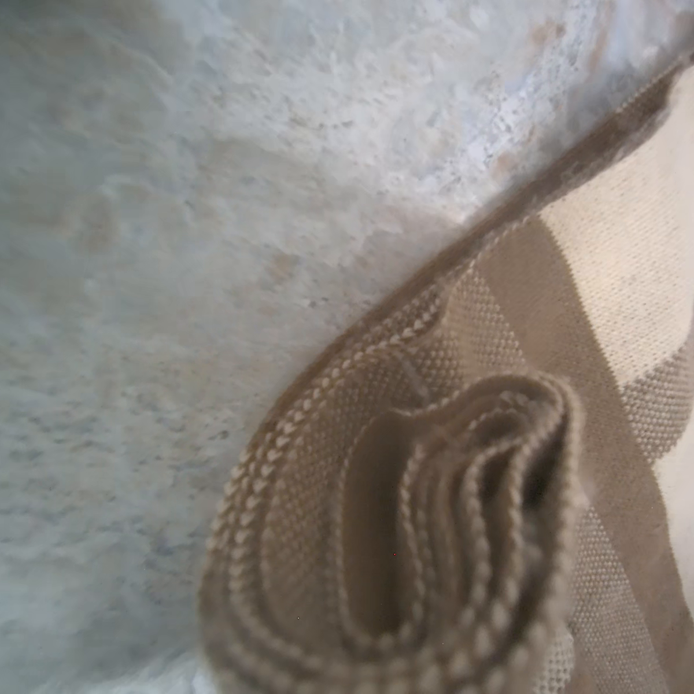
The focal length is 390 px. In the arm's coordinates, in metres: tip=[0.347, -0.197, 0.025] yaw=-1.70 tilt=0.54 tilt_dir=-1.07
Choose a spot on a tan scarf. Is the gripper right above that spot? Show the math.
Tan scarf: at (596, 429)
Spot straight below the gripper: (385, 548)
Gap right in the image ≈ 0.072 m
Gap up in the image ≈ 0.023 m
Image right, in the arm's axes = (cos(yaw), sin(yaw)) = (cos(-1.70), sin(-1.70)) = (-0.129, -0.992)
Image up, in the arm's axes = (-sin(yaw), cos(yaw)) = (0.992, -0.129)
Move = gap right × image right + gap up × image up = 0.072 × (-0.129, -0.992) + 0.023 × (0.992, -0.129) = (0.014, -0.074) m
Goal = tip + move = (0.347, -0.197) + (0.014, -0.074) = (0.361, -0.271) m
Distance to move = √(0.014² + (-0.074)²) = 0.075 m
Lined up (within 0.02 m)? 0.075 ≥ 0.02, so no
